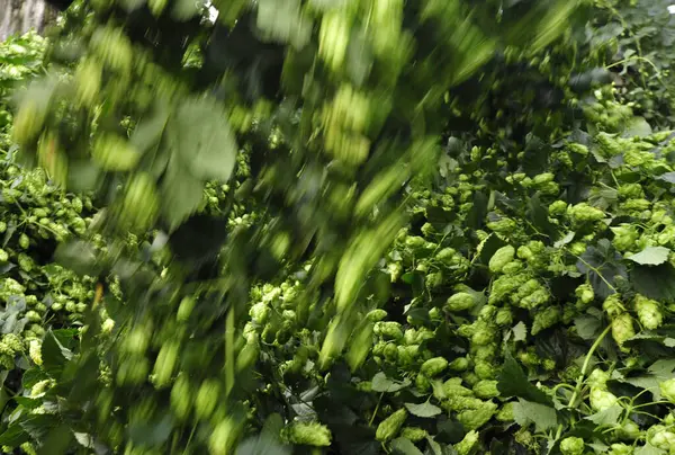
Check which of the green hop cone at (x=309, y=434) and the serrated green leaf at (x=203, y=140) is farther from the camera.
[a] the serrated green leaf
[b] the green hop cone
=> [b]
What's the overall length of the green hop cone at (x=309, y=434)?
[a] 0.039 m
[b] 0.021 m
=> [a]
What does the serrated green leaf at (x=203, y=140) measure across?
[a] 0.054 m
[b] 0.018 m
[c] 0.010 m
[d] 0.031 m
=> [a]
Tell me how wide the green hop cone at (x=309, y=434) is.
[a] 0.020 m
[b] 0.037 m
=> [a]
